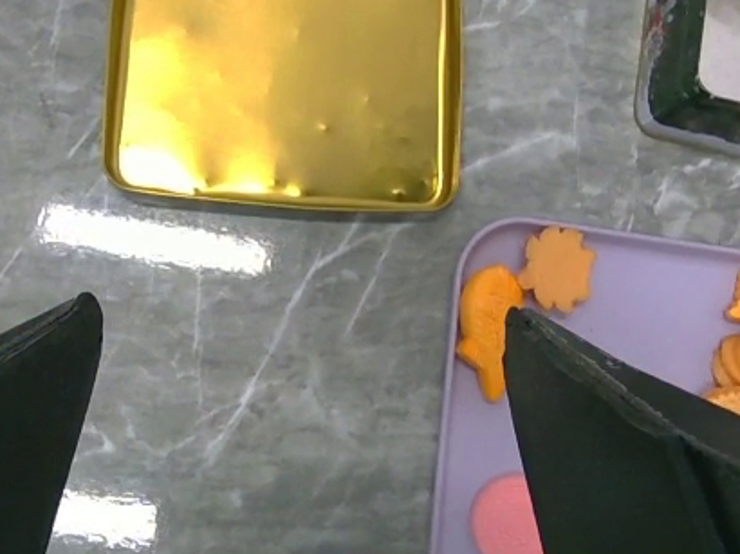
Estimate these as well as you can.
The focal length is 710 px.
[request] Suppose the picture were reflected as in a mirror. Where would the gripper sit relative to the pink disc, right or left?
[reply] Right
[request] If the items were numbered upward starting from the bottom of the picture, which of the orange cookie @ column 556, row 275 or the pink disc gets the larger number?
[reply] The orange cookie
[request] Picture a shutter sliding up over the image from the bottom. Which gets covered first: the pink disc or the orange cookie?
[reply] The pink disc
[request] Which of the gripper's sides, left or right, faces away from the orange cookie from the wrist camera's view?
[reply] Left
